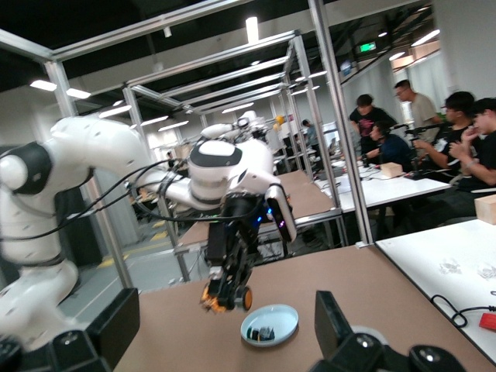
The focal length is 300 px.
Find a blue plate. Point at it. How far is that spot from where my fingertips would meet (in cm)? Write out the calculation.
Where the fingertips would meet: at (230, 296), depth ≈ 16.4 cm
Blue plate: at (270, 324), depth ≈ 93.9 cm
Ahead = object depth − fingertip depth = 93.9 − 16.4 = 77.5 cm
Right of the fingertips ≈ 7.4 cm
Down from the fingertips ≈ 37.1 cm
Total distance = √(ahead² + right² + down²) = √(77.5² + 7.4² + 37.1²) = 86.2 cm
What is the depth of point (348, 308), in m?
0.932
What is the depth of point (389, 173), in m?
2.535
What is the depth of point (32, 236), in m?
0.615
